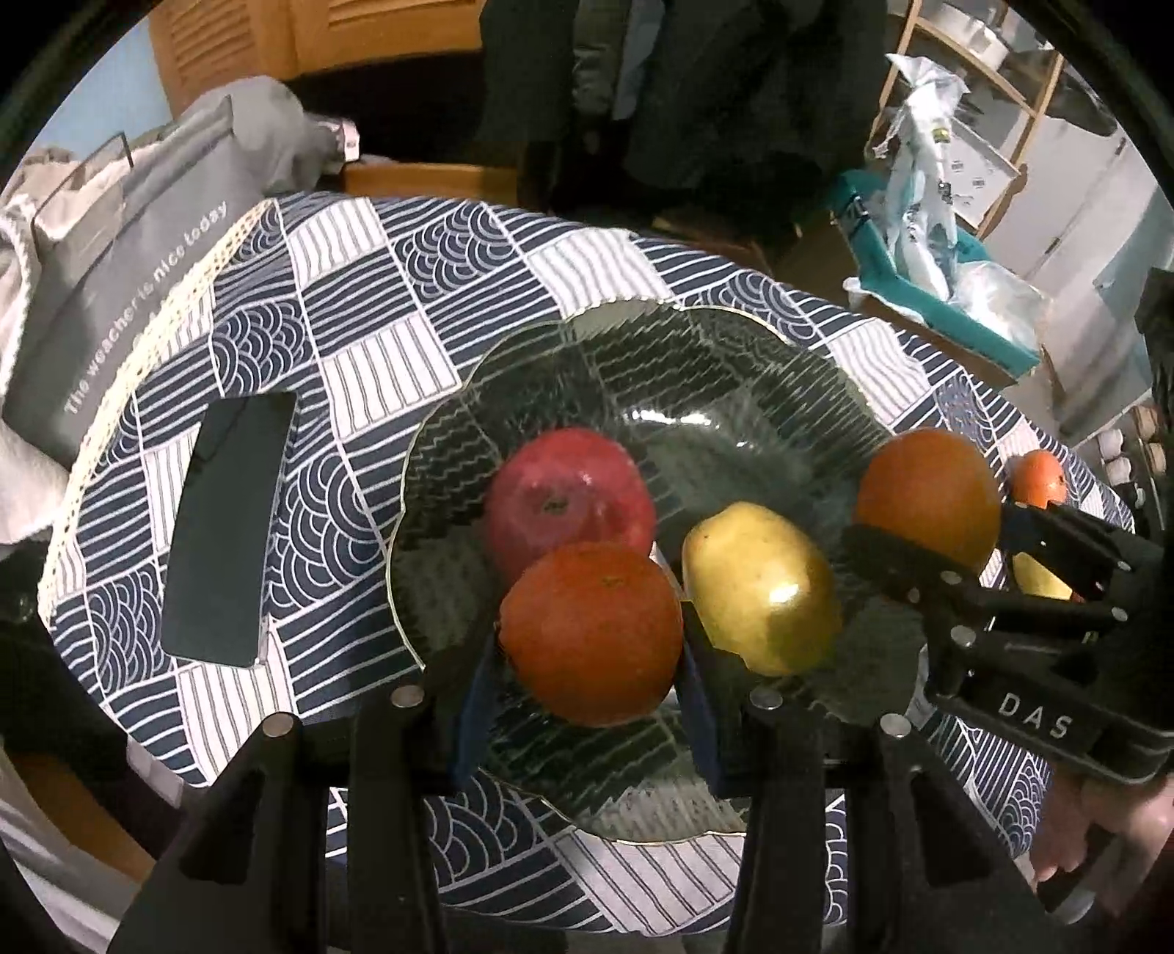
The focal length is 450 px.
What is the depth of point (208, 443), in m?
0.20
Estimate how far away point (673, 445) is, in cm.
23.8
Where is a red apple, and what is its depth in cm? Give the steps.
Position in the image: (572, 485)
Opposite edges: (486, 518), (643, 483)
Apparent span = sqrt((643 - 486)^2 + (518 - 483)^2) = 161 px
Real span ≈ 6.0 cm
Distance = focal length * real span / apparent span = 450 * 6.0 / 161 = 16.8 cm
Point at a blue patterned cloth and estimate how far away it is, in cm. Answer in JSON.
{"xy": [360, 306], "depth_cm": 24.9}
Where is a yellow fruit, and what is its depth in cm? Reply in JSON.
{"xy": [760, 588], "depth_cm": 15.6}
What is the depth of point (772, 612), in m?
0.15
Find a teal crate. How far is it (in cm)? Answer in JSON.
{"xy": [878, 273], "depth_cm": 37.9}
